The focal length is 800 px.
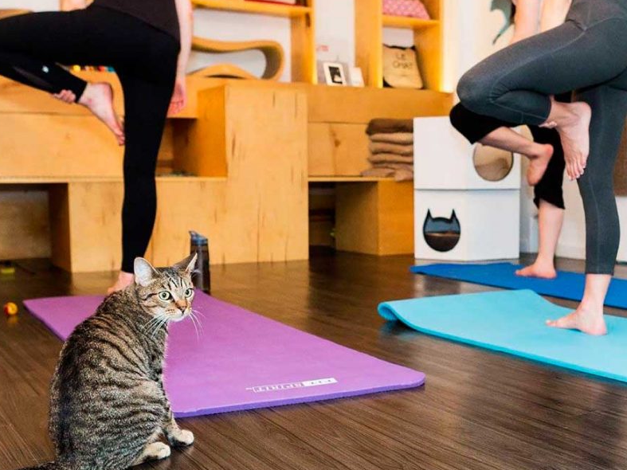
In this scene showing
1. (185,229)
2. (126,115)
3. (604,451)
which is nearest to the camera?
(604,451)

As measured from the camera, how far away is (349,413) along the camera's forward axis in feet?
4.60

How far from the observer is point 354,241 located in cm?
441

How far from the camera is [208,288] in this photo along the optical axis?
292 cm

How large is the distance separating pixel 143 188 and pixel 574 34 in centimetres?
133

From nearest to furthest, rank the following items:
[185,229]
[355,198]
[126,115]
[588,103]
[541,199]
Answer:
[588,103] < [126,115] < [541,199] < [185,229] < [355,198]

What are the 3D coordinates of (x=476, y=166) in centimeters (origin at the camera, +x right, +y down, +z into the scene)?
(78, -32, 378)

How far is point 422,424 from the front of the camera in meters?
1.33

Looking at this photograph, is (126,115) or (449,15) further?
(449,15)

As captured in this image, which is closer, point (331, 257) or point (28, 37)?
point (28, 37)

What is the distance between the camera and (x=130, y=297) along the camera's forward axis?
4.31 feet

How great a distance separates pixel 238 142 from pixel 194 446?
272cm

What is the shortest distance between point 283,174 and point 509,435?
2.79m

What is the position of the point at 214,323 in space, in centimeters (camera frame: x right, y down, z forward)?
(-27, 24, 221)

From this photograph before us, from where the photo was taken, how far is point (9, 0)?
399cm

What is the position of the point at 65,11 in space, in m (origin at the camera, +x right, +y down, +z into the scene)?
(-0.72, -0.65, 2.31)

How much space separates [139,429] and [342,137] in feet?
10.8

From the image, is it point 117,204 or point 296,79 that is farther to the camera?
point 296,79

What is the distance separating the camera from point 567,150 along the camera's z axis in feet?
6.58

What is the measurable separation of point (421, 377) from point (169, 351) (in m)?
0.60

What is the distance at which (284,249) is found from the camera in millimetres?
3952

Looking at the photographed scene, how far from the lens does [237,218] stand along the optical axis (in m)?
3.84

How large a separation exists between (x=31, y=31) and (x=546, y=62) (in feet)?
4.68
